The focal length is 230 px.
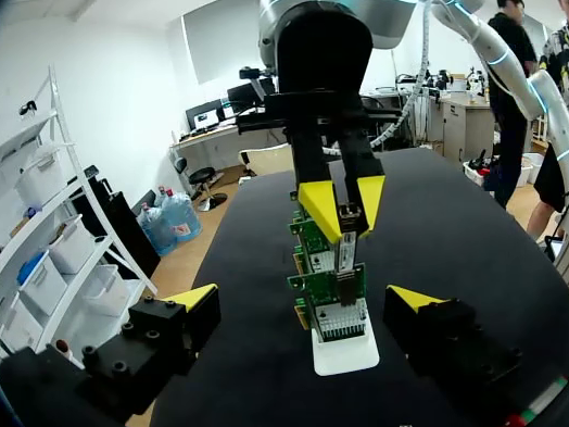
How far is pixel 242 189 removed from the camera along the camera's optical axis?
74.5cm

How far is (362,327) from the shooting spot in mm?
215

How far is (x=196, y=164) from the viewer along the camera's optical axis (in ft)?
10.178

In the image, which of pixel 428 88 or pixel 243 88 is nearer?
pixel 428 88

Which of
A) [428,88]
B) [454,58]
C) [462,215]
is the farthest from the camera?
[454,58]

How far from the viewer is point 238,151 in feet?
10.264

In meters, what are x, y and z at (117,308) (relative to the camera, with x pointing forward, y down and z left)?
(1.090, 0.614, 1.084)

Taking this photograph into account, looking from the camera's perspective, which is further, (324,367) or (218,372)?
(218,372)

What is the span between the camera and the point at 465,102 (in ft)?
4.299

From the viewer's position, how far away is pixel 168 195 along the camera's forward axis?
1.853 metres

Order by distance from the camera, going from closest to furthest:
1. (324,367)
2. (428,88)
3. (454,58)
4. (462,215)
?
(324,367)
(462,215)
(428,88)
(454,58)

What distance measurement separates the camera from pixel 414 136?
2.368m

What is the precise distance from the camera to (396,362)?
8.26 inches

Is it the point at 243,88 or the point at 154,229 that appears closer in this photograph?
the point at 154,229

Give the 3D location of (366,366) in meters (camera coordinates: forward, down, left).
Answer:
(0.217, 0.186, -0.094)

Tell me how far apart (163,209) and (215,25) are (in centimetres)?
257.0

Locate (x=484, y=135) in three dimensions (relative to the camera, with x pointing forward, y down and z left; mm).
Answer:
(1337, -675, -1746)

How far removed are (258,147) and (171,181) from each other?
1.277 meters

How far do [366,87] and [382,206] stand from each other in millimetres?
2711

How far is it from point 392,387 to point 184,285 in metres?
1.591

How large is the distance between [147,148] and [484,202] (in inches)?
108.18

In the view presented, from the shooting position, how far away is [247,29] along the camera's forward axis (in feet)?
7.475

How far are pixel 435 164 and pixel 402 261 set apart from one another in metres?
0.407
